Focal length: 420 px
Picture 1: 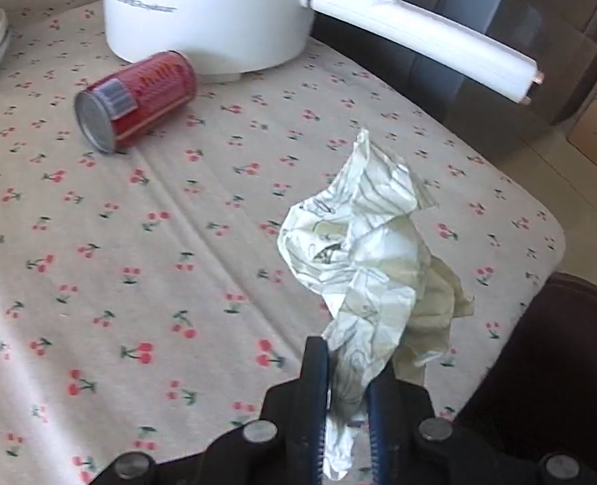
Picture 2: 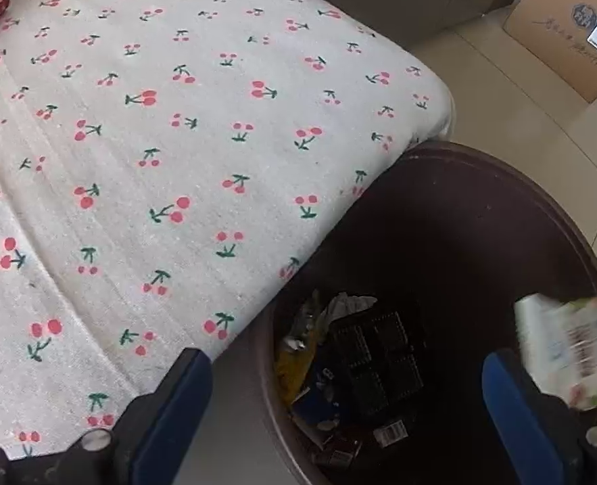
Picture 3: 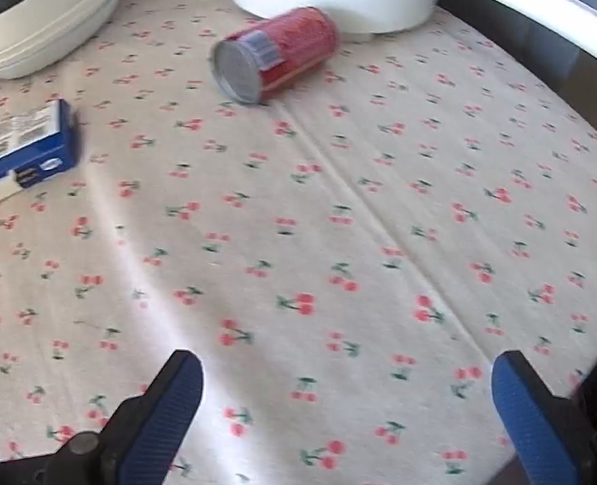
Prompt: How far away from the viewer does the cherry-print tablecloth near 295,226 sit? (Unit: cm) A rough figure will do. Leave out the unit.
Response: 23

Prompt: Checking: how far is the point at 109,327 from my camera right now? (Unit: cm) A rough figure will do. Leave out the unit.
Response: 21

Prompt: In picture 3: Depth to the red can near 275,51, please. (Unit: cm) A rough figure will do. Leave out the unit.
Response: 26

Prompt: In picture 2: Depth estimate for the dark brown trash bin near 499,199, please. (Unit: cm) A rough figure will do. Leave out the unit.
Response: 29

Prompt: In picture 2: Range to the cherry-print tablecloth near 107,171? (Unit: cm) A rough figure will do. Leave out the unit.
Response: 18

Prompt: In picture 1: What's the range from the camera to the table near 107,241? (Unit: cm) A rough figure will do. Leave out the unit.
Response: 23

